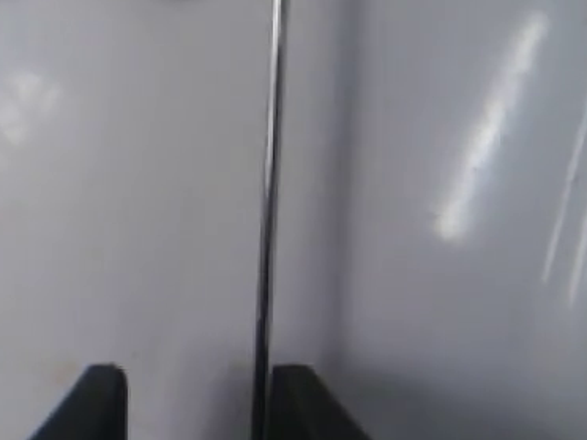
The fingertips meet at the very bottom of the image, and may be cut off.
vertical offset, wrist-cam image, gripper line to the rod
Answer in a sentence.
In the gripper's frame, the rod sits relative to its pointing line, up or down, at 1.5 centimeters up.
Say whether the arm needs to shift left or right to align with the rod. Answer in a sentence.
Horizontally, the rod is offset from the gripper to the right.
Let me know the depth of the rod. Answer in a sentence.
The camera sees the rod at a depth of 13.3 centimeters.
